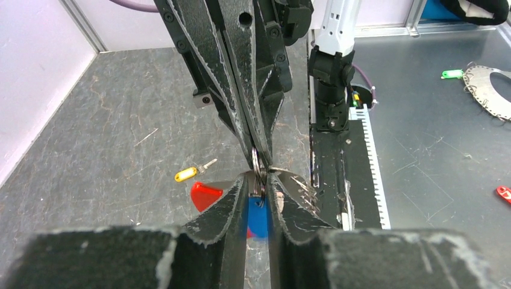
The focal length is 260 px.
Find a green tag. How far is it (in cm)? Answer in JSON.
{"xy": [455, 73], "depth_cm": 61.9}
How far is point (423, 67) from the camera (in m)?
0.654
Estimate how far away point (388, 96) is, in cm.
61.3
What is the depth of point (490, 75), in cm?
60.1
